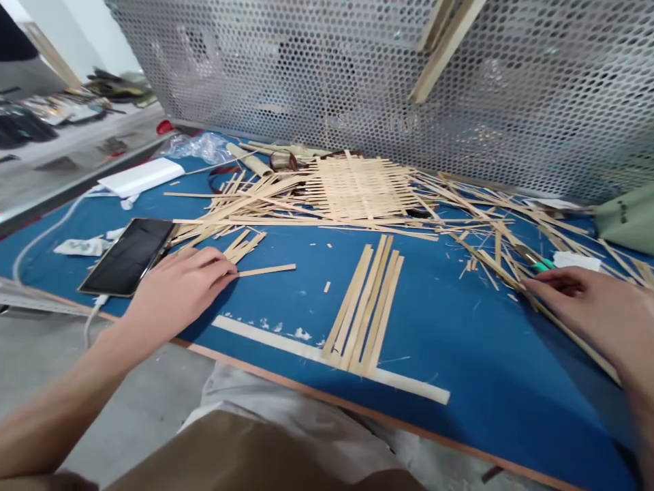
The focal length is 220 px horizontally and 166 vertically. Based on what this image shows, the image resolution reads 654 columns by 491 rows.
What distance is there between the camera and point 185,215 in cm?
35.9

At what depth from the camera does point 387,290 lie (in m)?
0.329

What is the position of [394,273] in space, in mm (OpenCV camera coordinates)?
(101, 58, 349)

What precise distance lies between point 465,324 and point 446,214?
0.919 feet

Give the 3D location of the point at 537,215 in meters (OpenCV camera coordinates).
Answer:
(0.423, -0.082, 0.498)

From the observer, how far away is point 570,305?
291 millimetres

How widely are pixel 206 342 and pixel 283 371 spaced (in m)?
0.104

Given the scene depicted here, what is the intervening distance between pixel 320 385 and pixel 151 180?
1.731ft

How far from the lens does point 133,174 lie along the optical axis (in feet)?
1.236

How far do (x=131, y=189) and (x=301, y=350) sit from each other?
469mm

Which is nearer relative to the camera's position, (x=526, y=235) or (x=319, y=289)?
(x=319, y=289)

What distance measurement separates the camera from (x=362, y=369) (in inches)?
9.90

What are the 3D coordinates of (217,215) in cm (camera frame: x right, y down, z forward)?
(-19.3, -6.9, 35.4)

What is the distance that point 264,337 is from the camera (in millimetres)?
256

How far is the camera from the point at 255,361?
0.239 m

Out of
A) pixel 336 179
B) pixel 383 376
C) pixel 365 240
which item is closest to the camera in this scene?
pixel 383 376

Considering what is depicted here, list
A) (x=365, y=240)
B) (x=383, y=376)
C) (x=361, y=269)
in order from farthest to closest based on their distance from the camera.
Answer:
(x=365, y=240)
(x=361, y=269)
(x=383, y=376)

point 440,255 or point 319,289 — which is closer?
point 319,289

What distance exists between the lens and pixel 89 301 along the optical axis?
0.245 meters

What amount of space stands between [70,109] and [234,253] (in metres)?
0.874

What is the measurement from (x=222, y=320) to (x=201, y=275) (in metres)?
0.094

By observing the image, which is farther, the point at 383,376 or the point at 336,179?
the point at 336,179

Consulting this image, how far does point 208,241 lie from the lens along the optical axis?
13.11 inches
